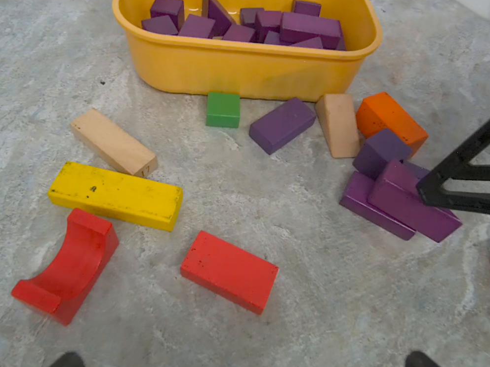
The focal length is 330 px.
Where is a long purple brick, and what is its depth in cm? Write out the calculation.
Position in the image: (395, 197)
Edges: (379, 176), (461, 223)
Apparent size = √((461 − 379)² + (223 − 176)²) = 95 px
Real size ≈ 6.6 cm
Distance = focal length × real size / apparent size = 330 × 6.6 / 95 = 22.9 cm
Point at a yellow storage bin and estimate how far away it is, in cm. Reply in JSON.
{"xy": [181, 65], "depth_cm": 28.8}
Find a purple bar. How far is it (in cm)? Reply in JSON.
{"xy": [273, 130], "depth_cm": 29.3}
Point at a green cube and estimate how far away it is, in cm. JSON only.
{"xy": [221, 102], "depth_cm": 30.6}
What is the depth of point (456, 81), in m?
0.39
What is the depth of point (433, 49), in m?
0.42
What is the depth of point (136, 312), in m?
0.21
